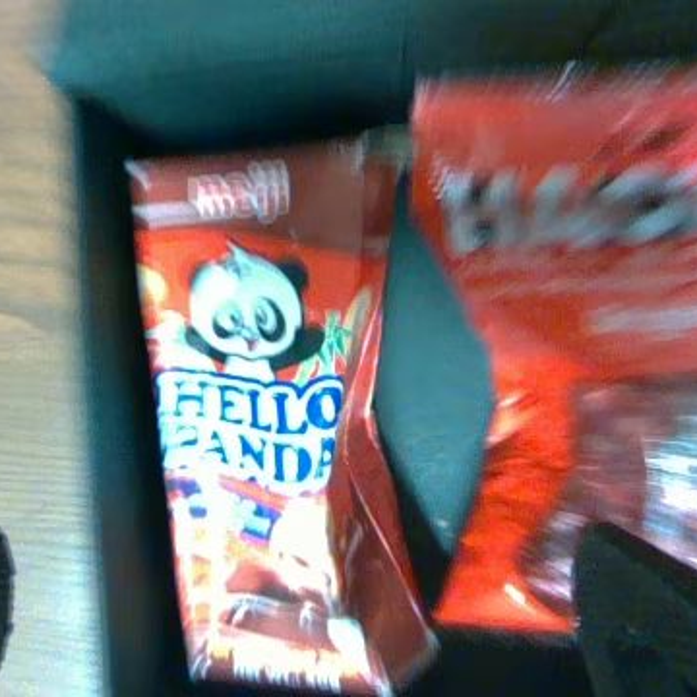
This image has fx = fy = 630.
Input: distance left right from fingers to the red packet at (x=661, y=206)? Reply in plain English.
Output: Roughly 88 mm to the right.
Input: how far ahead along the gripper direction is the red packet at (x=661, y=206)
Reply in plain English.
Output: Close to 74 mm.
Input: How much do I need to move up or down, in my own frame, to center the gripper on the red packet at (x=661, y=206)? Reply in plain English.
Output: Offset is 40 mm up.
